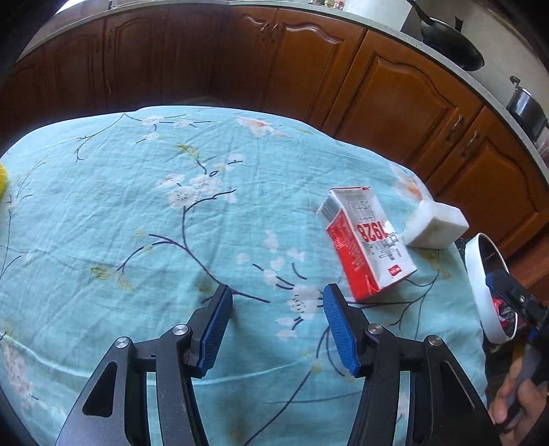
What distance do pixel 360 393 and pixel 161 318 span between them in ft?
0.477

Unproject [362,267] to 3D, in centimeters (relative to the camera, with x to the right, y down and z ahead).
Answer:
(6.3, 2.3, 14.8)

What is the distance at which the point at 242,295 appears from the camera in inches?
5.42

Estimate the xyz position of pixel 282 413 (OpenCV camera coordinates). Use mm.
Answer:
(3, 110, 98)

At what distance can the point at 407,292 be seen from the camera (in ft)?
0.566

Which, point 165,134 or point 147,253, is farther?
point 165,134

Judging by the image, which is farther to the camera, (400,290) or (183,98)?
(183,98)

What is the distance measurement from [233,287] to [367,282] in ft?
0.312

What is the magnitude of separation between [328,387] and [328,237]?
0.400 ft

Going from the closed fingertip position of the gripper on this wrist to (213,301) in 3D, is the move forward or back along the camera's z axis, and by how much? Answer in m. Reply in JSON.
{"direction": "back", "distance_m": 0.030}

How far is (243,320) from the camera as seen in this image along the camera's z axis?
12.9 cm

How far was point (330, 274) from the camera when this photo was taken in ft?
0.534

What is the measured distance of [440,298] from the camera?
0.178 metres

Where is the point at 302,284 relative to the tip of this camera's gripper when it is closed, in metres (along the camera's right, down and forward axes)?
(0.019, 0.001, 0.022)

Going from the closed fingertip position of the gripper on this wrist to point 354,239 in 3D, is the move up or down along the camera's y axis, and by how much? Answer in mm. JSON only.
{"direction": "up", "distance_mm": 32}

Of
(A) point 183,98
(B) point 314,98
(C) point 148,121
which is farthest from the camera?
(A) point 183,98

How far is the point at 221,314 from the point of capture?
0.325ft

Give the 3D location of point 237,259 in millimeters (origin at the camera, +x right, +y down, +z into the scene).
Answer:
(-28, 17, 152)

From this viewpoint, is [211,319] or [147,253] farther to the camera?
[147,253]

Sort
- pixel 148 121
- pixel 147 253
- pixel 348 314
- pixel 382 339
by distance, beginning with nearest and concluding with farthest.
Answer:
pixel 382 339 < pixel 348 314 < pixel 147 253 < pixel 148 121

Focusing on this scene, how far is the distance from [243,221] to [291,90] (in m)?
0.874

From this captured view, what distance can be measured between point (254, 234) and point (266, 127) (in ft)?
0.566

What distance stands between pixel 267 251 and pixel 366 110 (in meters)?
0.783

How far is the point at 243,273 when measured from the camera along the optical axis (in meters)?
0.146

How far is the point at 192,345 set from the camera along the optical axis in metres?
0.070

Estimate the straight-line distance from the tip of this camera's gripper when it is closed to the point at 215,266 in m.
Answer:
0.046

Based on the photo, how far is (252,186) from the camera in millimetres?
194
